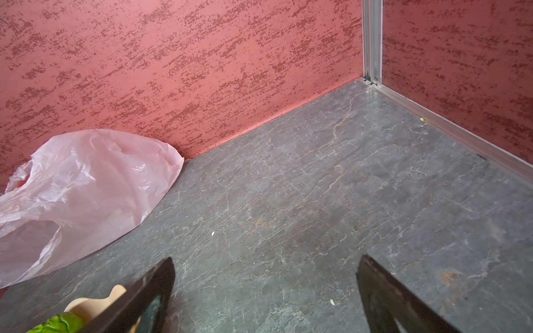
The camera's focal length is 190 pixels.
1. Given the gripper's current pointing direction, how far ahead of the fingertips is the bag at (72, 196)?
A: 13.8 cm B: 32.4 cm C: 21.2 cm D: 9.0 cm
C
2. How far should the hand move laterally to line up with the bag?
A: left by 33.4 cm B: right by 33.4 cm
A
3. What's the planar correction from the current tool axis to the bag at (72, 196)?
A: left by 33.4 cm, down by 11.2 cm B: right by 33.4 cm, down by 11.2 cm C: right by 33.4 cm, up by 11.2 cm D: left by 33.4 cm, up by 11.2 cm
A
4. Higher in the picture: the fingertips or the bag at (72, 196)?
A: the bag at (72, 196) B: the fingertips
A
